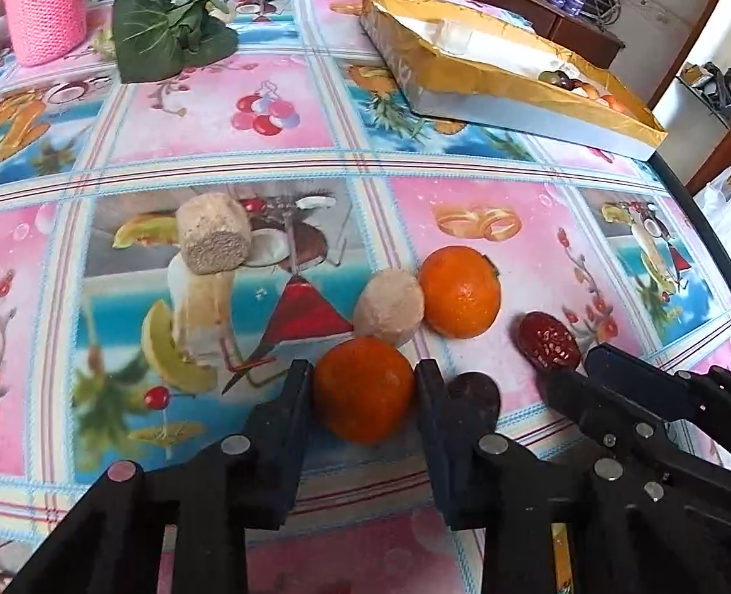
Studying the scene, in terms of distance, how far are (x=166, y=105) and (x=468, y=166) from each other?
0.189 meters

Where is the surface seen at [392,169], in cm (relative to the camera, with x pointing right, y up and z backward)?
(1.4, 6.8, -19.7)

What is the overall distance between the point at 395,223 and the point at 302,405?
104 millimetres

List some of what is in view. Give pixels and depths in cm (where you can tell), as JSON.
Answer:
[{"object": "red date", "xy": [550, 340], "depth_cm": 14.7}, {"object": "dark round fruit", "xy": [475, 395]}, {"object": "gold-lined box", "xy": [524, 98], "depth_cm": 22.3}, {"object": "beige puffed cake", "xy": [389, 307], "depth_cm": 12.8}, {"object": "cylindrical cake", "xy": [213, 233], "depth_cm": 12.5}, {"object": "fruit-print tablecloth", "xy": [216, 124], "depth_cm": 18.9}]

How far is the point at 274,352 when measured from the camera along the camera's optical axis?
13.4cm

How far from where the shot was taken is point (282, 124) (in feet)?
0.653

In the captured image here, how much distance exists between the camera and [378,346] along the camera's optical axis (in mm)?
118

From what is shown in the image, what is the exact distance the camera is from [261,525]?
2.74 inches

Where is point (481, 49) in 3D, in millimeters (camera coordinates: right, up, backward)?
(122, 255, -329)

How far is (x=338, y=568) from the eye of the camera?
0.328 ft

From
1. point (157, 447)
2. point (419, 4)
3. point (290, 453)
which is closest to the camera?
point (290, 453)

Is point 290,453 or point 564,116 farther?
point 564,116

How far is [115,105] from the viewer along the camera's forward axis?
18.4 cm

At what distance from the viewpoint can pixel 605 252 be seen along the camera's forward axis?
0.210 m

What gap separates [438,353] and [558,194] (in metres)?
0.153

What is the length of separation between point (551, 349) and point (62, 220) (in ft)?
0.740

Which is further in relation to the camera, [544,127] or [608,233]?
[544,127]

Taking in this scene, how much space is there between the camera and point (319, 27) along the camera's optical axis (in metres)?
0.290
